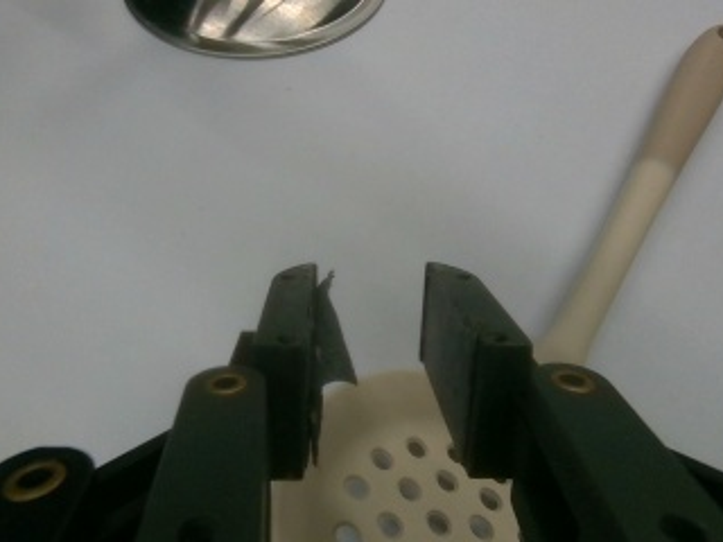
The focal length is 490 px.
[request] Which is at less depth: the perforated beige skimmer at (392,475) or point (620,357)?
[reply] perforated beige skimmer at (392,475)
[request] Can you tell how far point (554,473) is from the camera (centimeters)? Digits only.
[reply] 6.2
[request] Point (425,446) vs point (500,123): is the first one farther from the camera? (Y/N)
[reply] N
[request] Tell me the distance from the camera to point (486,457). Use centimeters. Digits only.
[reply] 7.9
